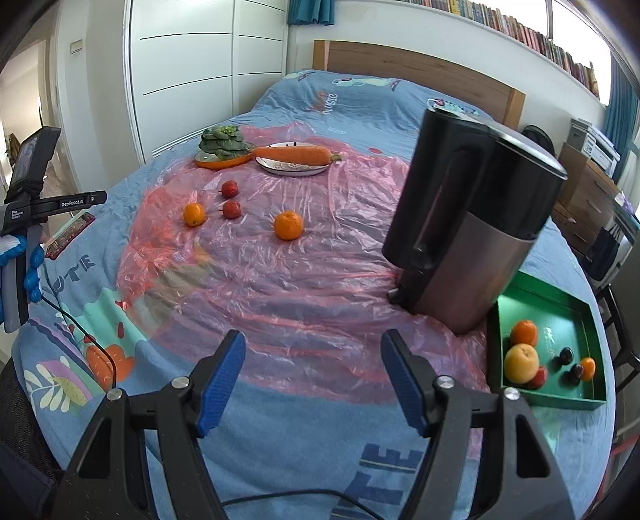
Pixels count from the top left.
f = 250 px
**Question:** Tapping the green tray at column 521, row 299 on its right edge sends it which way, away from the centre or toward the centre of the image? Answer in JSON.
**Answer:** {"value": "toward the centre"}

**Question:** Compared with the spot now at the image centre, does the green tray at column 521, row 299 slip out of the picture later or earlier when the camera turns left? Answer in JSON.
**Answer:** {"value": "earlier"}

